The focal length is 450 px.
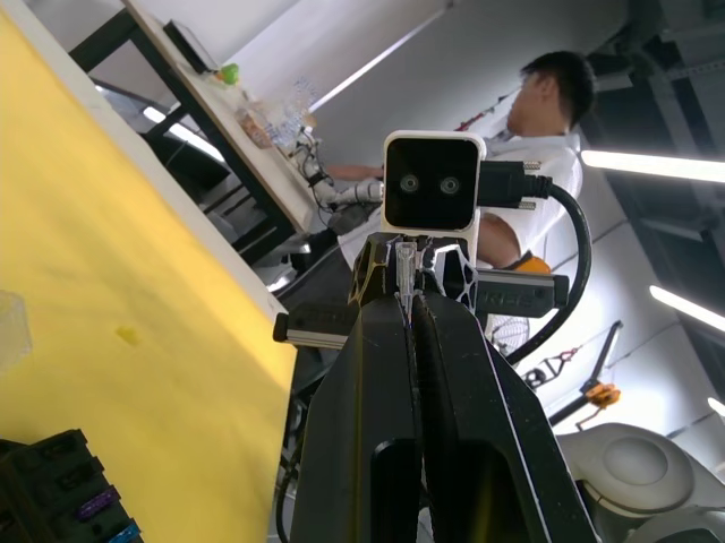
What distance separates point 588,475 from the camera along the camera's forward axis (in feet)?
0.95

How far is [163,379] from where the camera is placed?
337 mm

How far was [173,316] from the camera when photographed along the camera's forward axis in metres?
0.41

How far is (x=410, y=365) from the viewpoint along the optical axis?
6.6 cm

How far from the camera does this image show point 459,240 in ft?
0.59

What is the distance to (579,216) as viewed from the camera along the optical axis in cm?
19.7

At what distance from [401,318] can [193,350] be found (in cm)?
36.6

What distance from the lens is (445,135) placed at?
7.72 inches

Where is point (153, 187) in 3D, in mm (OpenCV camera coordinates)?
(-268, -110, 569)

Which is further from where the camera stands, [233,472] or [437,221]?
[233,472]

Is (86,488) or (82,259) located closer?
(86,488)

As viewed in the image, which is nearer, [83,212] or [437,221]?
[437,221]

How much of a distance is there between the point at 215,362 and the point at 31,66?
388mm

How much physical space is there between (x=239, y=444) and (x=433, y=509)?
346 mm

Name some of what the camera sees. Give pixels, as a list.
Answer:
- person [543, 114]

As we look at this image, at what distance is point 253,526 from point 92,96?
22.04 inches

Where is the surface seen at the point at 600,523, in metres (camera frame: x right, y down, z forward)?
(0.151, 0.159, 0.279)

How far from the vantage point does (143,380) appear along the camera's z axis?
318mm
